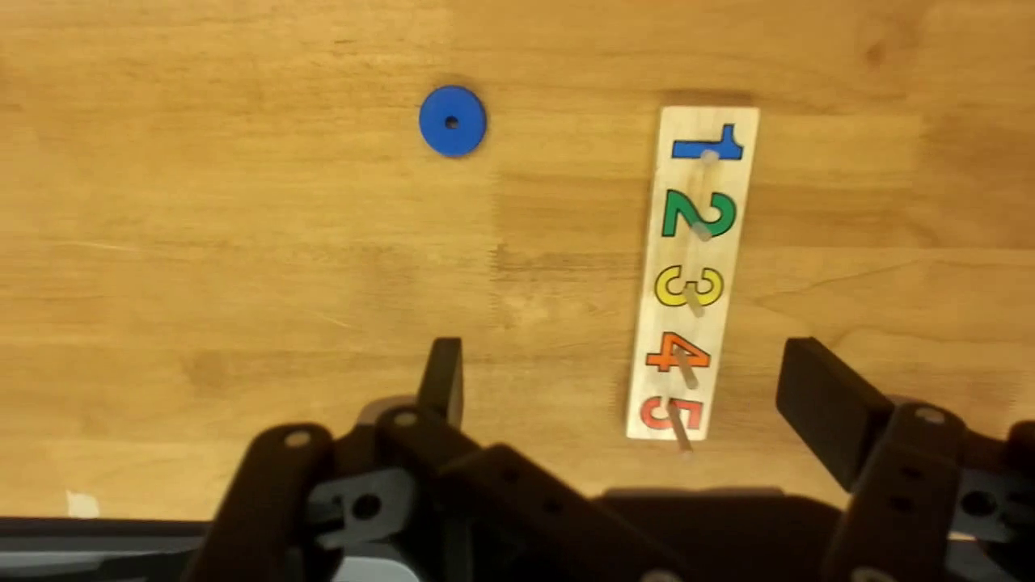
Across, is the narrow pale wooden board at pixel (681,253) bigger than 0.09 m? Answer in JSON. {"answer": false}
